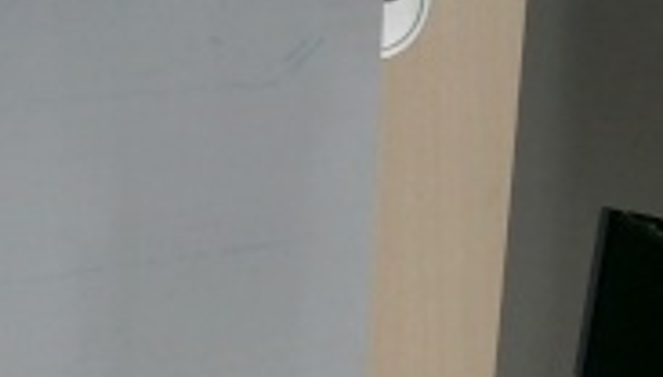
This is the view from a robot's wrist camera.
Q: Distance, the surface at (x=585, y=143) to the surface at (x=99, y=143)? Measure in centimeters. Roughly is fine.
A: 114 centimeters
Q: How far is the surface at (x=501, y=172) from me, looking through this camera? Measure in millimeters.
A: 430 millimeters
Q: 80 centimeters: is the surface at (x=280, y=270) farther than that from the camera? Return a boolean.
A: False
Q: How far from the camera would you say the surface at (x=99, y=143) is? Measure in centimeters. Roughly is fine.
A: 31 centimeters
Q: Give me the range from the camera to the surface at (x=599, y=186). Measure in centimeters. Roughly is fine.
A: 138 centimeters
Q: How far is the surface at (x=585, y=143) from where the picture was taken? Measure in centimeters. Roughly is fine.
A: 134 centimeters
